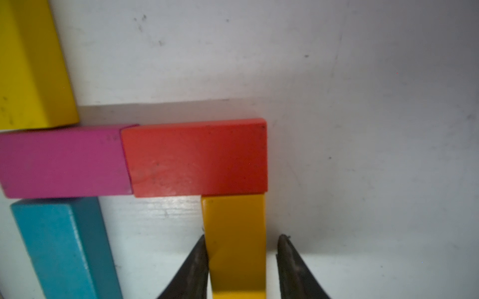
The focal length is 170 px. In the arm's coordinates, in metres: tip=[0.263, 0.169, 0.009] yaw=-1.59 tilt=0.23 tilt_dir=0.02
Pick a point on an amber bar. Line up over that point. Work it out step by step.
Amber bar: at (236, 246)
Where the gripper would land: (248, 245)
Gap right in the image ≈ -0.006 m
Gap up in the image ≈ 0.010 m
Image right, in the arm's axes = (cos(yaw), sin(yaw)) = (cos(-1.59), sin(-1.59)) = (-0.019, -1.000)
Image up, in the arm's axes = (-sin(yaw), cos(yaw)) = (1.000, -0.019)
Move = gap right × image right + gap up × image up = -0.006 × (-0.019, -1.000) + 0.010 × (1.000, -0.019) = (0.010, 0.006) m
Target = tip + move = (0.263, 0.169) + (0.010, 0.006) = (0.273, 0.175) m
Length of the move = √(0.010² + 0.006²) = 0.012 m
Already lined up (within 0.02 m)? 0.012 < 0.02, so yes
